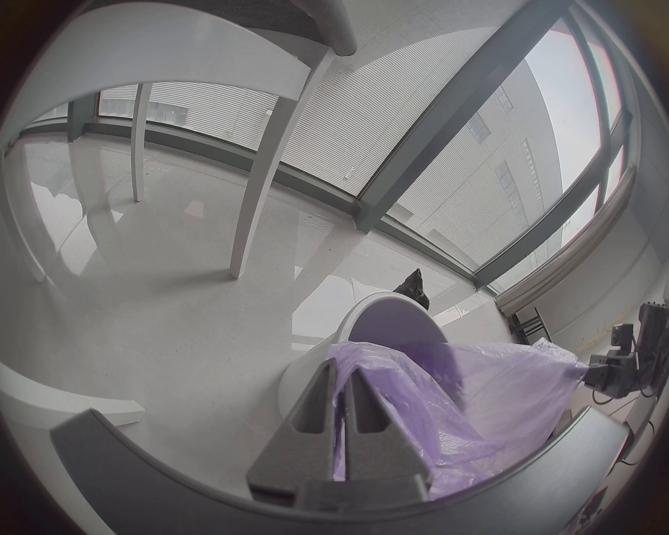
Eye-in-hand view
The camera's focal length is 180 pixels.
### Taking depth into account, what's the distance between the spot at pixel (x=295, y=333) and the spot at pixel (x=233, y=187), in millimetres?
468 millimetres

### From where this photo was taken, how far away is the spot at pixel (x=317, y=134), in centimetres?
56.6 centimetres

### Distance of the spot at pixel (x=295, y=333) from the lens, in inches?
14.1 inches

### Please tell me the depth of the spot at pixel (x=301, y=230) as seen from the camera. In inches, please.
21.4 inches

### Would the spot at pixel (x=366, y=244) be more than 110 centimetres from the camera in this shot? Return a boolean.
false

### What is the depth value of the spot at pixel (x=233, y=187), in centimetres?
48.6 centimetres

